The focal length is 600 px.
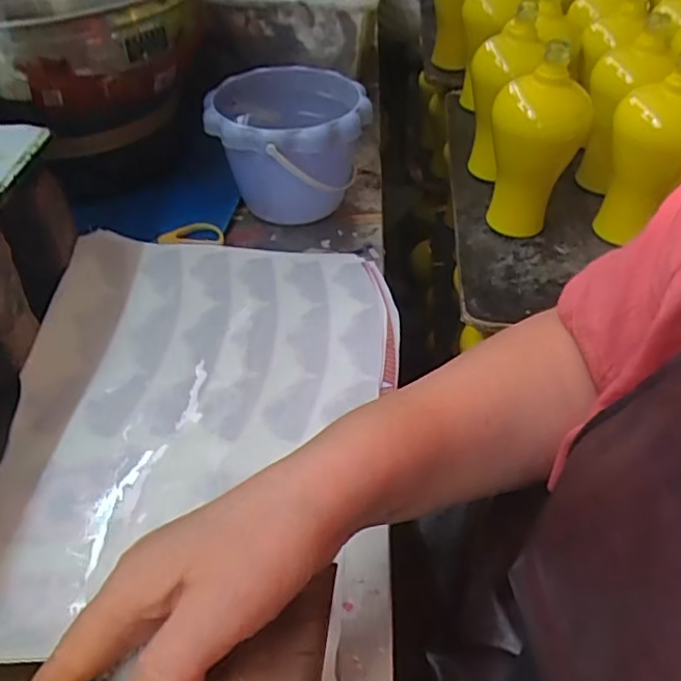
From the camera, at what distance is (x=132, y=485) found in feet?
1.298

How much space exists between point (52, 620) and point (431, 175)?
1.221 meters

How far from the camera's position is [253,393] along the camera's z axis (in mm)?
452

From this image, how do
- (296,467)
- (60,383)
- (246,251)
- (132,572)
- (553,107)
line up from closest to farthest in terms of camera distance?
(132,572)
(296,467)
(60,383)
(246,251)
(553,107)

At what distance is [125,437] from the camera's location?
1.387 ft

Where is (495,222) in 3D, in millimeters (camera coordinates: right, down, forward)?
(194, -147, 750)

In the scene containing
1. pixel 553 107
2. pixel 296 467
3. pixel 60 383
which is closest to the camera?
pixel 296 467

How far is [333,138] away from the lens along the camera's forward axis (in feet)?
1.747

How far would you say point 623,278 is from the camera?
30.2 centimetres

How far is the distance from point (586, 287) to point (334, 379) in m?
0.201

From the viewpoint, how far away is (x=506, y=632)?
1.052 feet

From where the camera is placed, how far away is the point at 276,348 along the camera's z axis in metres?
0.493

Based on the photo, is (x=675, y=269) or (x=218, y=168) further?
(x=218, y=168)

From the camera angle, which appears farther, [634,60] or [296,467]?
[634,60]

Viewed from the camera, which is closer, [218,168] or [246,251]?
[246,251]

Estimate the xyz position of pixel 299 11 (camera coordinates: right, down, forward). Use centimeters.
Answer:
(-4.9, -39.4, 72.0)

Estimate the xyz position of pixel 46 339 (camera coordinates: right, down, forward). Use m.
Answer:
(-0.227, 0.000, 0.462)

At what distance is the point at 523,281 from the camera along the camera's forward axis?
670 mm

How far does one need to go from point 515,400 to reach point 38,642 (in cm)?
28.3

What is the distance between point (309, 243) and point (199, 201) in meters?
0.189

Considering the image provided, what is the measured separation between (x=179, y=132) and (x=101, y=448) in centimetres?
36.1

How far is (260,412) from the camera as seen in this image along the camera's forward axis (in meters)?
0.441

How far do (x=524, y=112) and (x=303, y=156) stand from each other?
10.33 inches
